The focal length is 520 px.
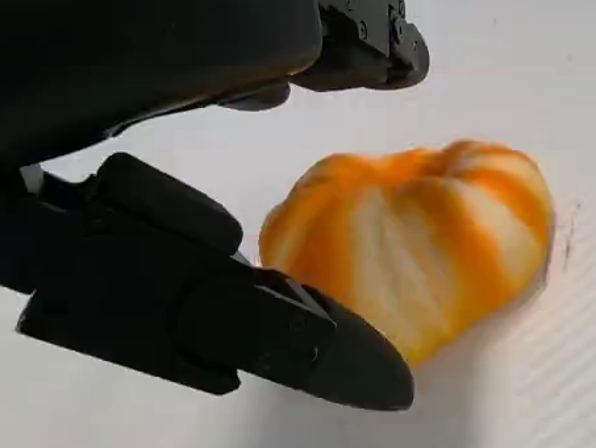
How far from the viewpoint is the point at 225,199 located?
12.31 inches

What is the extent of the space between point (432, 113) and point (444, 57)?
0.053m

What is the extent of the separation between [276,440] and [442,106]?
7.29 inches

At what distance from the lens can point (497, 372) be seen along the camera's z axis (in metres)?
0.169

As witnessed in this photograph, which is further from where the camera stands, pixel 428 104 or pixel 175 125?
pixel 175 125

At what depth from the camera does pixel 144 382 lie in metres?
0.244

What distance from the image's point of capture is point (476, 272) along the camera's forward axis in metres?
0.159

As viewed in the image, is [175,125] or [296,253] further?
[175,125]

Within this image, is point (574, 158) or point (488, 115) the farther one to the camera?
point (488, 115)

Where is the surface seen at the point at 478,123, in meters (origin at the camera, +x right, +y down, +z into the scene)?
(0.090, -0.051, 0.252)

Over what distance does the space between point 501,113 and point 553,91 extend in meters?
0.027

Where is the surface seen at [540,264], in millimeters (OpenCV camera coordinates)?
(82, 14, 171)

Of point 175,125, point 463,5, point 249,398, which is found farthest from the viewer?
point 175,125

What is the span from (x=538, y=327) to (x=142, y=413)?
0.545ft

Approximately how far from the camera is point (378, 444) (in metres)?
0.173

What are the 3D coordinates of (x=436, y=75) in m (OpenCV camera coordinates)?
(0.081, -0.087, 0.294)

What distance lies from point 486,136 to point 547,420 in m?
0.137

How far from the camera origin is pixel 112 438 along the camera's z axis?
23.0cm

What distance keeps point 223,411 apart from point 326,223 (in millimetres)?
96

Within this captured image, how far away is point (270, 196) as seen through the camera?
11.56 inches

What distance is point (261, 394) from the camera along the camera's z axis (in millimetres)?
209

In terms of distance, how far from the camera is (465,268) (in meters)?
0.159

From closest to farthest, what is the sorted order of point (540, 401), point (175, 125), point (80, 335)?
point (80, 335) → point (540, 401) → point (175, 125)
